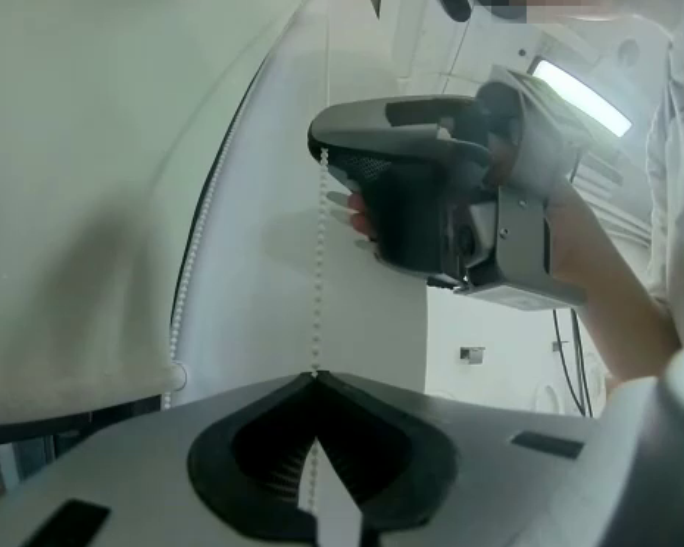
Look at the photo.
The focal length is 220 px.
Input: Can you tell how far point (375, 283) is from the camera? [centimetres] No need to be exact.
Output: 18 cm.
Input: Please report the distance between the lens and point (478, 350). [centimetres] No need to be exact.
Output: 164 cm.
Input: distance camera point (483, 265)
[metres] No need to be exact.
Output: 0.11 m.
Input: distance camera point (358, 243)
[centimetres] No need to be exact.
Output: 19 cm.
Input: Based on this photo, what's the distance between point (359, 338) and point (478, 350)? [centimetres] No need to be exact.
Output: 192 cm.
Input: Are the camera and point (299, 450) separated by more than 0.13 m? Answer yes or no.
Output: No.
